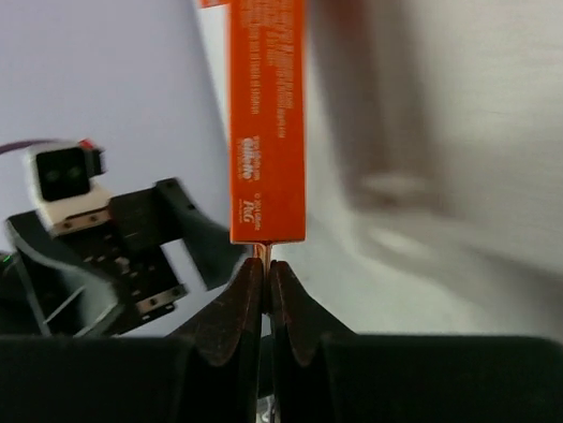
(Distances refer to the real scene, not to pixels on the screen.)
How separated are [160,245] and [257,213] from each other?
0.744 ft

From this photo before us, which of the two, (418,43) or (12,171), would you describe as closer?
(418,43)

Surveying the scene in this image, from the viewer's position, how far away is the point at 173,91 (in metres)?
0.66

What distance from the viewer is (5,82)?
59.1 cm

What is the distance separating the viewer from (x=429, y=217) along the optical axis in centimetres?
16.3

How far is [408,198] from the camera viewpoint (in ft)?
0.57

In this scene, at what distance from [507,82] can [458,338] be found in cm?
9.7

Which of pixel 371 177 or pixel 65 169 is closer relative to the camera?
pixel 371 177

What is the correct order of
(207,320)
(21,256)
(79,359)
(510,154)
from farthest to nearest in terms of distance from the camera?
(21,256) → (510,154) → (207,320) → (79,359)

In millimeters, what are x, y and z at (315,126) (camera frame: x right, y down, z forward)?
(21, -53, 261)

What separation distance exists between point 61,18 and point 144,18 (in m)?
0.12

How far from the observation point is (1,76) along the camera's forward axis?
588mm

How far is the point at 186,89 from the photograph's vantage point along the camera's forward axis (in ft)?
2.17

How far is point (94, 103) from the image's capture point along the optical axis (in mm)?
630

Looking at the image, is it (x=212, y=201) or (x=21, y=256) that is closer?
(x=21, y=256)

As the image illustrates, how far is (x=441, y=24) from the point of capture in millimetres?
127

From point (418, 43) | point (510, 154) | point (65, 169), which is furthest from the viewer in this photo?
point (65, 169)

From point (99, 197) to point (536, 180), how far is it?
31.5 cm

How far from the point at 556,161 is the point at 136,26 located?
25.62 inches

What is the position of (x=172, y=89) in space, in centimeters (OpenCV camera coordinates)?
(-17.2, -19.1, 65.6)

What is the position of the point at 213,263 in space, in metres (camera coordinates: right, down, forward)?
(-0.050, 0.038, 0.308)

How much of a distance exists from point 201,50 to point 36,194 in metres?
0.42

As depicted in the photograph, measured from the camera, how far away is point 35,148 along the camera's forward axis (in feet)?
1.04
